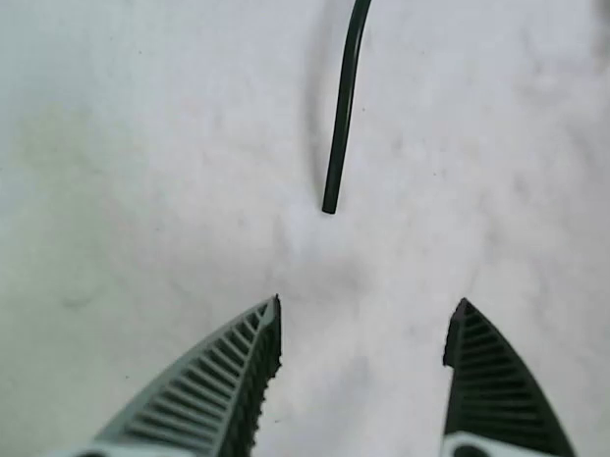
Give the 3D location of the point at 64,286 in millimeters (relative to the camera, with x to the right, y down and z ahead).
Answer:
(-92, 22, 170)

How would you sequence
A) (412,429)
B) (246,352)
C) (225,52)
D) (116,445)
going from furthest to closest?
(225,52) > (412,429) > (246,352) > (116,445)

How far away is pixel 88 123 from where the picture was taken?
0.578 feet

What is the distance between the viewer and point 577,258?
0.152 m

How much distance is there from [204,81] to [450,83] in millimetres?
93

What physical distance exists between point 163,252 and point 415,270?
94mm

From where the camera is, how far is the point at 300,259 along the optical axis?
16.2cm

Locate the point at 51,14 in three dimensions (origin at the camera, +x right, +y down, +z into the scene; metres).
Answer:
(-0.104, -0.088, 0.183)

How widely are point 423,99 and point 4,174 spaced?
0.544 feet

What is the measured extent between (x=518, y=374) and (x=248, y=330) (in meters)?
0.061

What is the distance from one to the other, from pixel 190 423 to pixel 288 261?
0.279 ft

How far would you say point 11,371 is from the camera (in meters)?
0.169

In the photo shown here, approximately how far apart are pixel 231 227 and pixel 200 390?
0.276 feet

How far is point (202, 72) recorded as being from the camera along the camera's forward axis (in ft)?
0.570

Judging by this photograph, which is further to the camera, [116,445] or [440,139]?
[440,139]

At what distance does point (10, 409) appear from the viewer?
168 millimetres

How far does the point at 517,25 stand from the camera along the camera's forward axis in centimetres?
16.3

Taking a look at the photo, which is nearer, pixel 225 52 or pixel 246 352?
pixel 246 352

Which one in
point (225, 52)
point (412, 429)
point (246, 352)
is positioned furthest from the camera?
point (225, 52)

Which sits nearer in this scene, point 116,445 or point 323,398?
point 116,445

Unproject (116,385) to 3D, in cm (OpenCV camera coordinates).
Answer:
(-6.9, 5.8, 16.4)

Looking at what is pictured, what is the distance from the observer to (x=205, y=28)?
0.576ft

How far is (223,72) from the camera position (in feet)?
0.567
